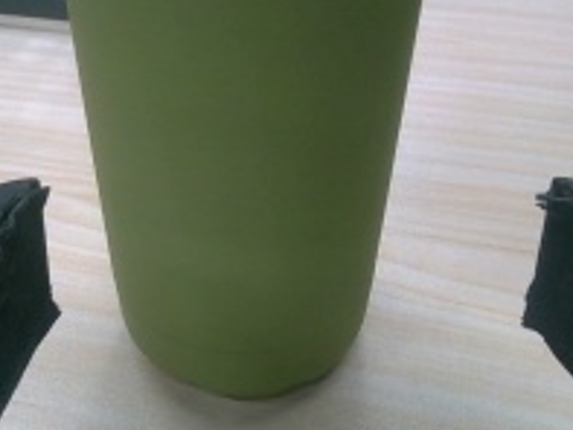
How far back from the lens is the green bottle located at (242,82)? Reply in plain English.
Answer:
10.6 cm or so.
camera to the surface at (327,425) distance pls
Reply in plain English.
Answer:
Estimated at 16.4 cm.
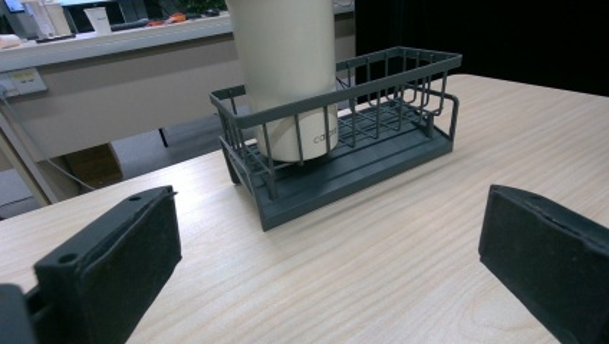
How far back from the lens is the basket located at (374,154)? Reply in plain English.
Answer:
32.7 cm or so.
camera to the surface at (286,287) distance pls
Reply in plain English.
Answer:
Estimated at 21.8 cm.
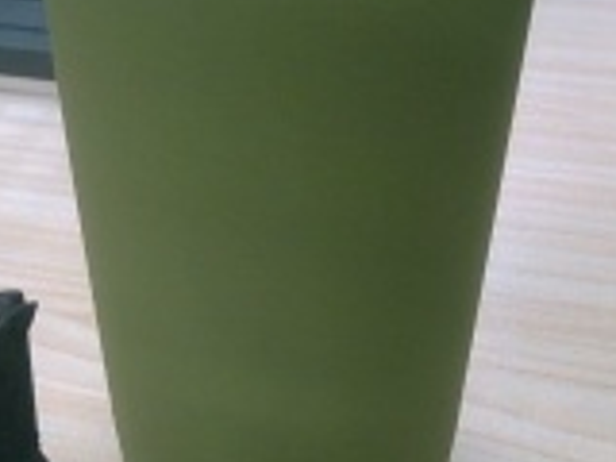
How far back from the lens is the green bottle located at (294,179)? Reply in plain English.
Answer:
11.0 cm or so.
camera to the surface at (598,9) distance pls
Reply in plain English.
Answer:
Estimated at 46.3 cm.
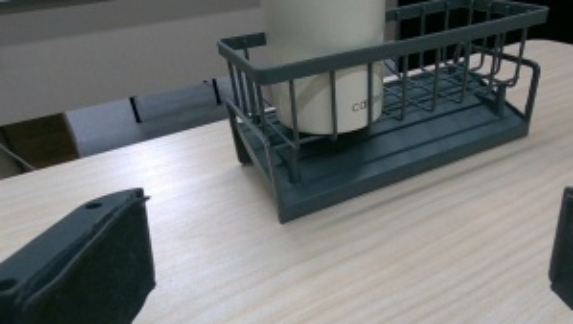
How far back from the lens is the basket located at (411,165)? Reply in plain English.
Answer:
30.5 cm or so.
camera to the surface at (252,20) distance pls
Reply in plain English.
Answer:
Estimated at 156.8 cm.
